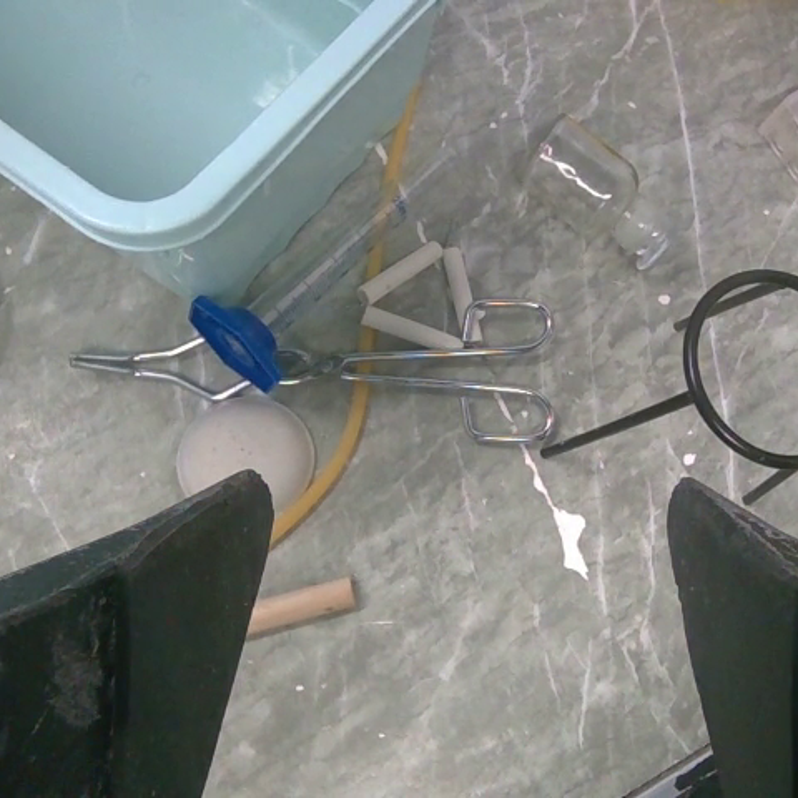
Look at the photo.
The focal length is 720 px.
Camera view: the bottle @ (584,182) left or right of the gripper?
Right
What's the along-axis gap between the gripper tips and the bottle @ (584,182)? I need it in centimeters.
Roughly 27.1 centimeters
